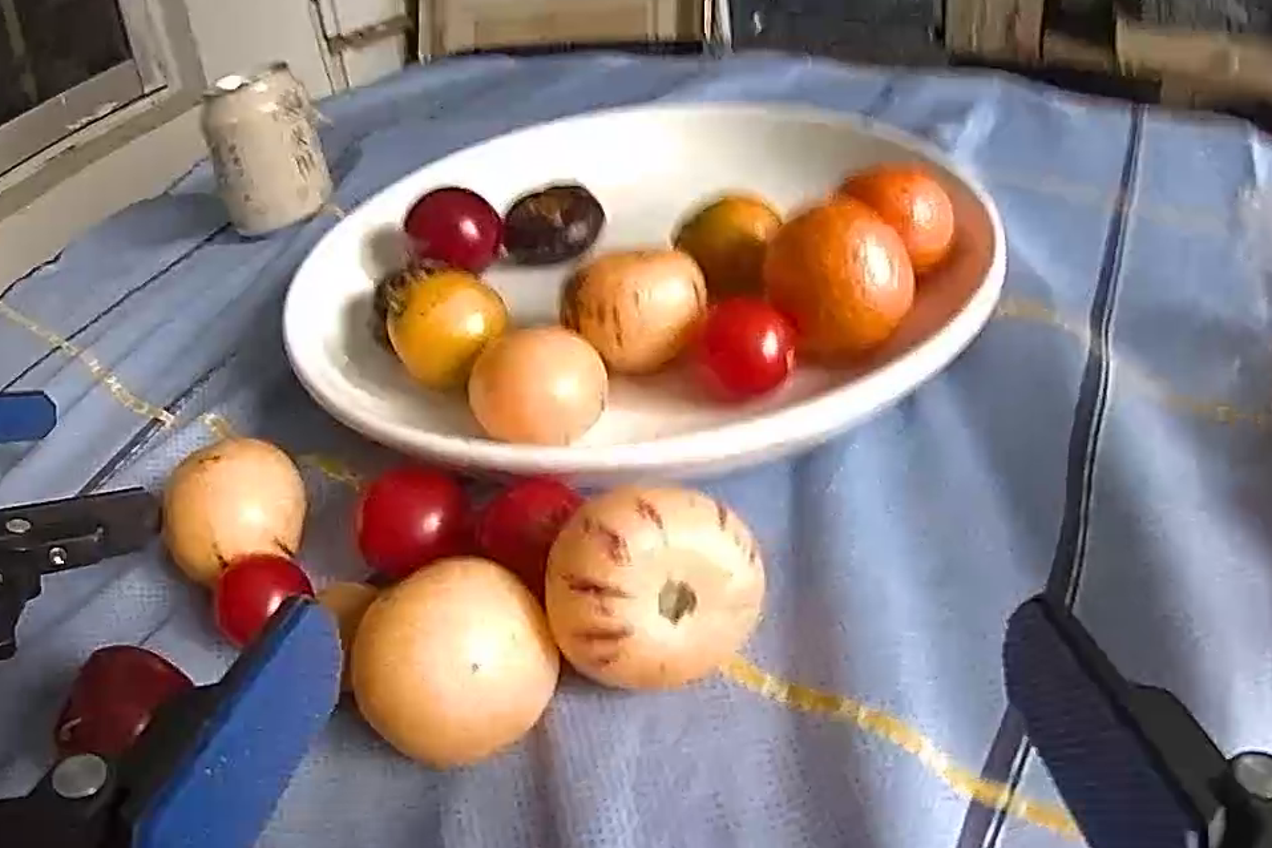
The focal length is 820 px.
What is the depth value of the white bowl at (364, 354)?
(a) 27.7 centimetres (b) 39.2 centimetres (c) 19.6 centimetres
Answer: a
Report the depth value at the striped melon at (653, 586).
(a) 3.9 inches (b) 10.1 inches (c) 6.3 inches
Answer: c
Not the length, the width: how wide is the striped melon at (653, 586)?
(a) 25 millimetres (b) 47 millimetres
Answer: b
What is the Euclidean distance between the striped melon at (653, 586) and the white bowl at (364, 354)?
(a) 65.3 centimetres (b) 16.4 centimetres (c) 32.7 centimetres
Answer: b
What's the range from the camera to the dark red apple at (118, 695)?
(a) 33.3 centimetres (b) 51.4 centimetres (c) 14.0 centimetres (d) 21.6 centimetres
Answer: c
